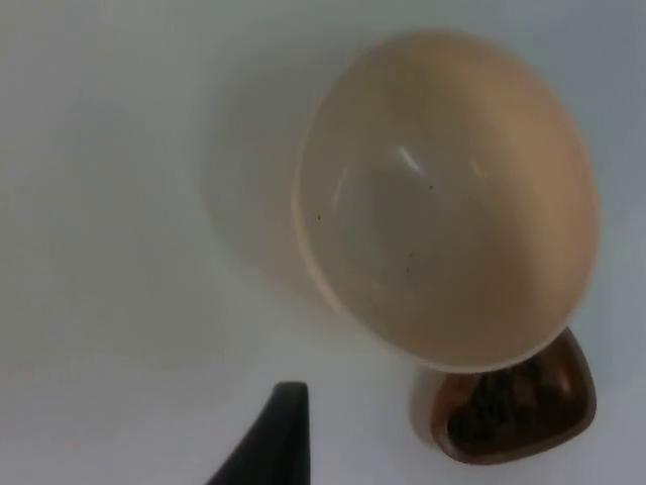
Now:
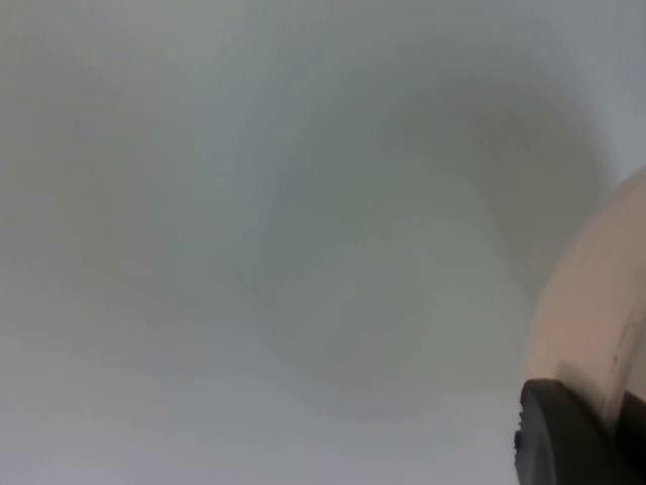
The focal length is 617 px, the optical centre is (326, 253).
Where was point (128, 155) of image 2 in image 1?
out of view
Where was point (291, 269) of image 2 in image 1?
out of view
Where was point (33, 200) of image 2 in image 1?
out of view
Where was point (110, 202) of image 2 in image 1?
out of view
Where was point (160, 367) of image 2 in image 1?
out of view
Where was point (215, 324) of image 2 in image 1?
out of view
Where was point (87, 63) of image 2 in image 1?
out of view
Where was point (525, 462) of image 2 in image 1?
on the gripper
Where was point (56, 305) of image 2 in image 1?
out of view
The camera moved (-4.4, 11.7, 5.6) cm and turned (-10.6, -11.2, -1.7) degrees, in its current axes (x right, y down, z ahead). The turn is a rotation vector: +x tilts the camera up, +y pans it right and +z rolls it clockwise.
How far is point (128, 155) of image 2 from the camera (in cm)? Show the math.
Match in image 1: out of view, so can't triangulate
Depth by eye ≈ 22.1 cm
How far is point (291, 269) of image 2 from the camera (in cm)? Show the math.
Match in image 1: out of view, so can't triangulate
Depth by eye ≈ 23.1 cm
